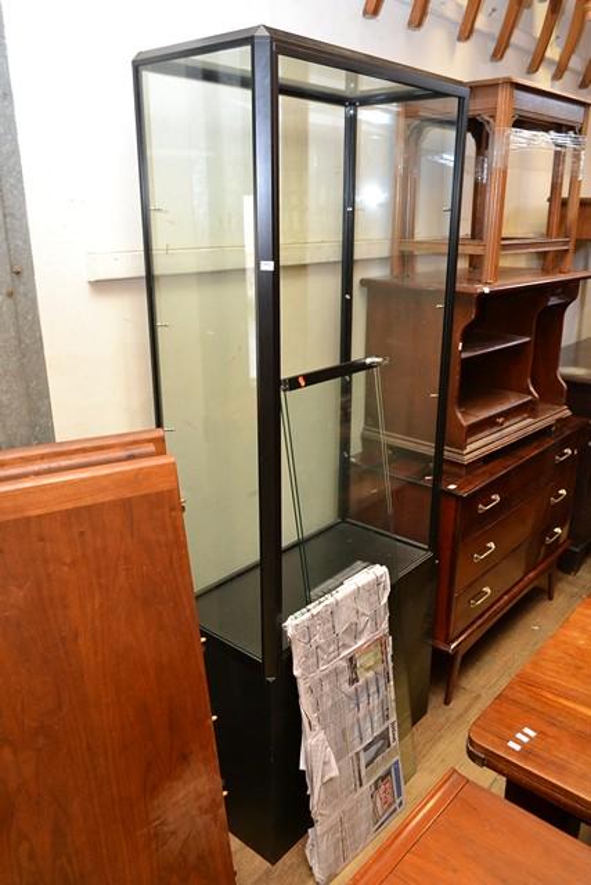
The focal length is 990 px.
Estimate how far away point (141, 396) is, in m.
2.293
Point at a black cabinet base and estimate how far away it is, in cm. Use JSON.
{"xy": [278, 721], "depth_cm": 220.8}
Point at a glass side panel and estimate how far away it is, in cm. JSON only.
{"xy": [209, 314], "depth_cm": 223.6}
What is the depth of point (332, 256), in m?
2.624
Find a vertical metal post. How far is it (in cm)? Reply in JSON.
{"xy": [269, 349], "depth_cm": 195.7}
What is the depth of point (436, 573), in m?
2.680
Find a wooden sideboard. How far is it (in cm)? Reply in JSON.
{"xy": [503, 534], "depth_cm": 290.9}
